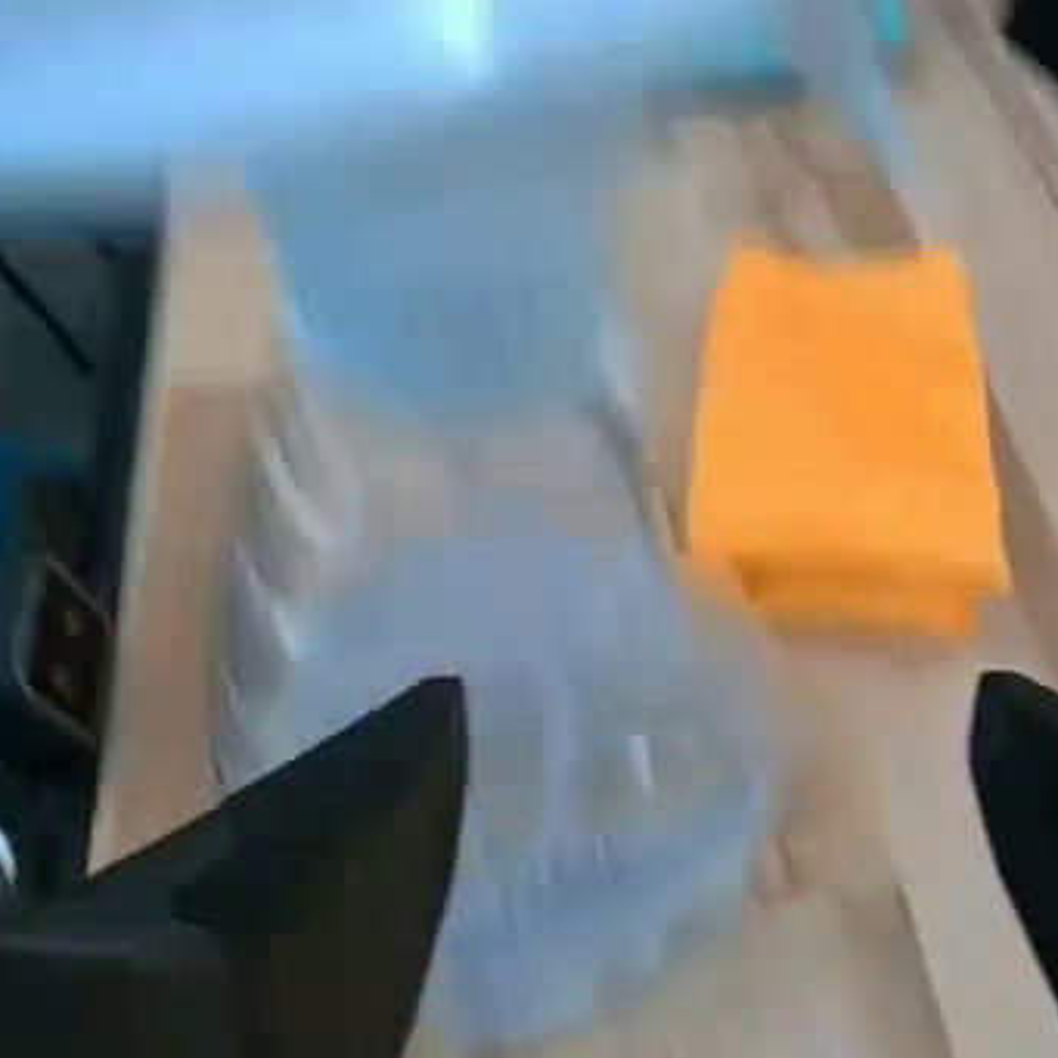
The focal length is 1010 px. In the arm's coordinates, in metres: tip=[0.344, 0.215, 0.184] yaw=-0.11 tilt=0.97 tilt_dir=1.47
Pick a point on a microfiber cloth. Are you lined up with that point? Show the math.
Microfiber cloth: pixel (845, 497)
Going straight down, the gripper lands at: (691, 1027)
Offset right in the picture ≈ 0.053 m
Offset up in the picture ≈ 0.155 m
Picture right, in the arm's axes = (cos(yaw), sin(yaw)) = (cos(-0.11), sin(-0.11)) = (0.994, -0.110)
Picture up, in the arm's axes = (-sin(yaw), cos(yaw)) = (0.110, 0.994)
Move = offset right × picture right + offset up × picture up = 0.053 × (0.994, -0.110) + 0.155 × (0.110, 0.994) = (0.070, 0.148) m
Target = tip + move = (0.344, 0.215) + (0.070, 0.148) = (0.414, 0.363) m
Distance to move = √(0.070² + 0.148²) = 0.164 m
Lined up (within 0.02 m)? 0.164 ≥ 0.02, so no
